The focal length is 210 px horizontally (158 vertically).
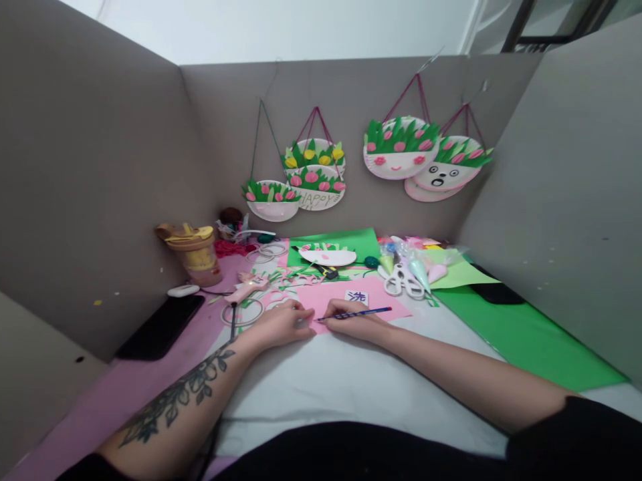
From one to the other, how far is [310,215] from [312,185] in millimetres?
146

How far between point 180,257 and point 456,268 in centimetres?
67.8

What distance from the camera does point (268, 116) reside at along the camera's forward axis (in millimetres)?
506

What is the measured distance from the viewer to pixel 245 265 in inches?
23.46

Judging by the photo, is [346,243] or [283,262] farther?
[346,243]

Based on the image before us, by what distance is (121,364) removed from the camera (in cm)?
30.7

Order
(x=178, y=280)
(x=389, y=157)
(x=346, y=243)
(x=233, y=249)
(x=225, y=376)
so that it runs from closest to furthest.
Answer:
(x=225, y=376)
(x=178, y=280)
(x=389, y=157)
(x=233, y=249)
(x=346, y=243)

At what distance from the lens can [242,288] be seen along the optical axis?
0.468m

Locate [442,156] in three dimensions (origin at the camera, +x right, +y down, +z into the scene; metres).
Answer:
(0.320, -0.295, 0.581)

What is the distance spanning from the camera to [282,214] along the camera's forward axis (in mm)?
668

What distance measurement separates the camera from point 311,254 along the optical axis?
60.4 cm

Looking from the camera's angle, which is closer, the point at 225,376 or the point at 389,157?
the point at 225,376

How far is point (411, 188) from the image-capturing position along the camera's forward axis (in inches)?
25.46

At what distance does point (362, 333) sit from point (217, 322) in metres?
0.271

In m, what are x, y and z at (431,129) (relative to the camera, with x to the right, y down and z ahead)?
(0.258, -0.348, 0.515)

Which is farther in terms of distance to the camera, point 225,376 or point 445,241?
point 445,241

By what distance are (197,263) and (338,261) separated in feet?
1.158

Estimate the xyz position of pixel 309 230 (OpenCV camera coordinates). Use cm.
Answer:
(-4.5, -5.0, 76.5)

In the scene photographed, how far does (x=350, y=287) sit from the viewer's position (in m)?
0.512

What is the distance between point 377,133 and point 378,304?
542 mm

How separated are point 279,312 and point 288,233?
45.7cm

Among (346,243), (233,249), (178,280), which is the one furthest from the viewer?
(346,243)

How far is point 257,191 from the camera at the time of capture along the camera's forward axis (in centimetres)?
63.6
